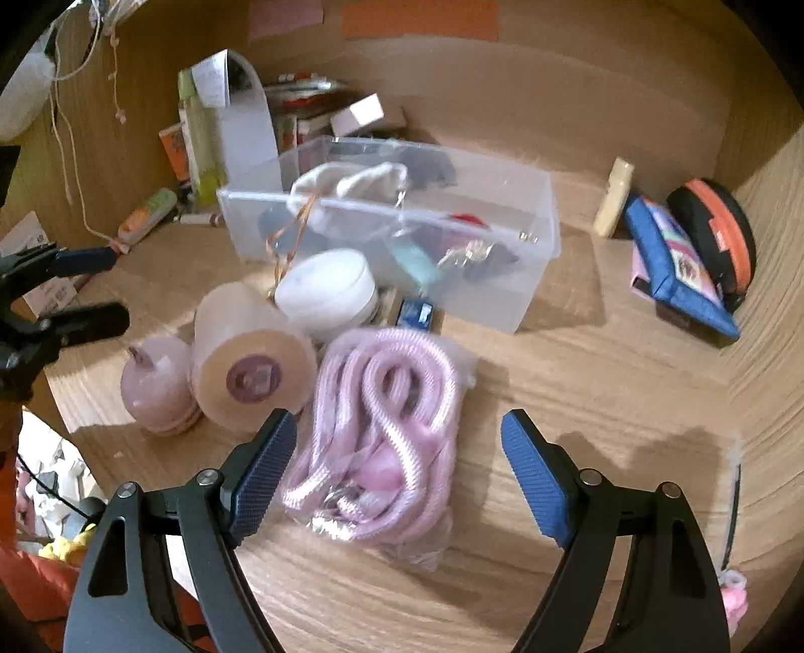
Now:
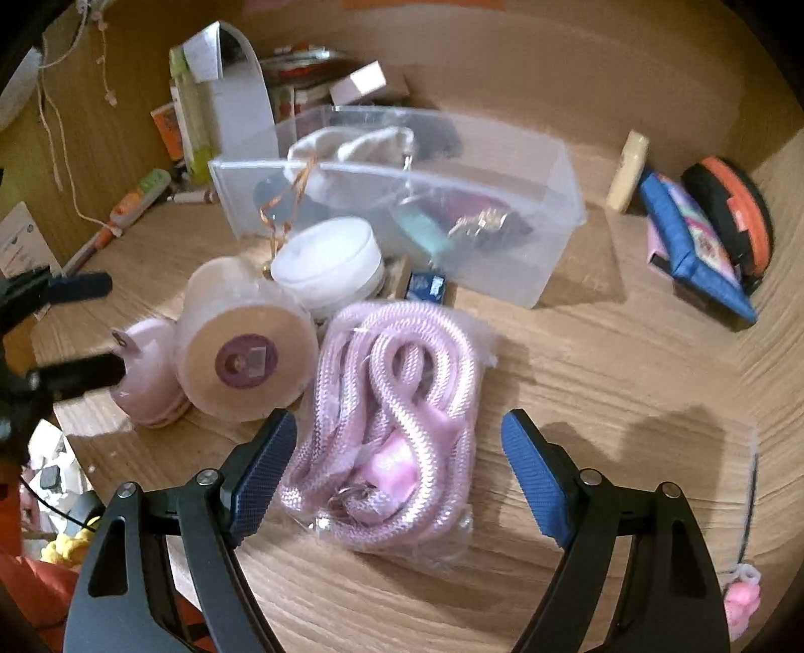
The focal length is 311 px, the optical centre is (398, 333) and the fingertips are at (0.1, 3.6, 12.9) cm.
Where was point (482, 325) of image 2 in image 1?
[464, 350]
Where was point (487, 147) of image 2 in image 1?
[479, 176]
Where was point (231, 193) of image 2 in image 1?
[237, 221]
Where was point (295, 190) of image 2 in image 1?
[298, 224]
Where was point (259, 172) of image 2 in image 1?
[264, 203]
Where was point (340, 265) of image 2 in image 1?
[338, 295]
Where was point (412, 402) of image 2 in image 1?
[399, 417]
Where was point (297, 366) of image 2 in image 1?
[299, 385]
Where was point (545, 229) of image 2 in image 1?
[529, 258]
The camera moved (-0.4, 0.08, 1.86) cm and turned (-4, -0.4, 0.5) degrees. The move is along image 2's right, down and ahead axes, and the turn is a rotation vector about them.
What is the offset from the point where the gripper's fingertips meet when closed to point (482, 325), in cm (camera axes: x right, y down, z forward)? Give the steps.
Same point in image 1: (464, 350)
Lens distortion: small
Without the rotation = (464, 350) rotated by (4, 0.4, -0.5) degrees = (466, 328)
Parallax in x = 466 - 482 = -16 px
Pixels from centre = 466 - 398 = 68 px
Depth = (focal length * move right - pixels from centre * move ahead) / parallax = (311 * (-0.4) - 68 * 1.86) / (-16) = (-124.4 - 126.48) / (-16) = -250.88 / (-16) = 15.7 cm
Right of the camera = (x - centre x) * depth / focal length = (482 - 398) * 15.7 / 311 = 4.2 cm
Down from the camera = (y - centre y) * depth / focal length = (325 - 333) * 15.7 / 311 = -0.4 cm
Offset = (right, down, depth) - fingertips = (4.2, -0.4, 15.7) - (0.1, 3.6, 12.9) = (4.1, -4.0, 2.8) cm
Is that point where the fingertips would close? no
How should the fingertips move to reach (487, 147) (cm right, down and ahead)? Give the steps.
Same point in image 1: (479, 176)
Lens distortion: too large to triangulate
Depth by eye ≈ 24.7 cm
Right of the camera ≈ 8.4 cm
Down from the camera ≈ -17.5 cm
Offset = (right, down, depth) - fingertips = (8.4, -17.5, 24.7) - (0.1, 3.6, 12.9) = (8.3, -21.1, 11.8) cm
Is that point where the fingertips would close? no
